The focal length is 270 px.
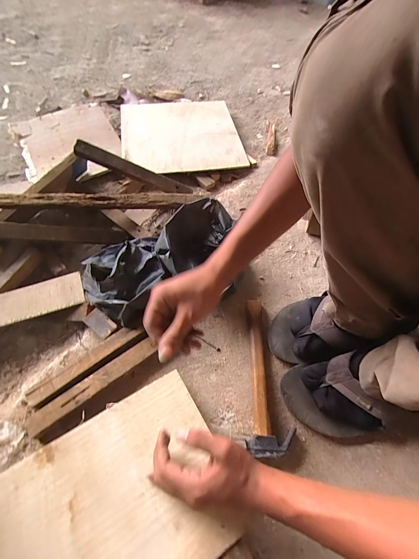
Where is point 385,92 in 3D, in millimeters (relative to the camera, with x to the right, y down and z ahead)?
(101, -107, 156)

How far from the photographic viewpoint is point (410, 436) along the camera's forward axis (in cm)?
41.5

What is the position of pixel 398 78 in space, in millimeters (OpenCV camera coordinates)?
(105, -111, 151)

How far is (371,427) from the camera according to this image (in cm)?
39.9

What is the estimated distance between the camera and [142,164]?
2.264 feet

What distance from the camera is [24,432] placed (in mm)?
399

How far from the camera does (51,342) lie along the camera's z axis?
0.497m

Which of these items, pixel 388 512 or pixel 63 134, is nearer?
pixel 388 512

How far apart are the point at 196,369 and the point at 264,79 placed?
44.20 inches

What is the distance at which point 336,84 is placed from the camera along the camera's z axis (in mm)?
172

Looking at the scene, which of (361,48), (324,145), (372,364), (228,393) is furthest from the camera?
(228,393)

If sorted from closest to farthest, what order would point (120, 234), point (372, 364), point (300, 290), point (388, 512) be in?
point (388, 512), point (372, 364), point (300, 290), point (120, 234)

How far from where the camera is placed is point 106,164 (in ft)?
1.993

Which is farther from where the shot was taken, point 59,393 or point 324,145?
point 59,393

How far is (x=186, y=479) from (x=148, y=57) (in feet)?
4.572

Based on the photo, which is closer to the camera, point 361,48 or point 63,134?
point 361,48

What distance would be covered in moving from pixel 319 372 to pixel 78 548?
0.379 m

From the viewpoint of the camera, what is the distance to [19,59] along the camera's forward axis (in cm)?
108.1

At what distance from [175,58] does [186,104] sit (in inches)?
16.32

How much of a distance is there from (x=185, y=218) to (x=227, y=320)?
0.213 metres

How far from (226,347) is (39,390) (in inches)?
11.84

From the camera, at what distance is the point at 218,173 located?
72.6cm

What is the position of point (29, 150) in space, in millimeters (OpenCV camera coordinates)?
(-481, -344, 726)
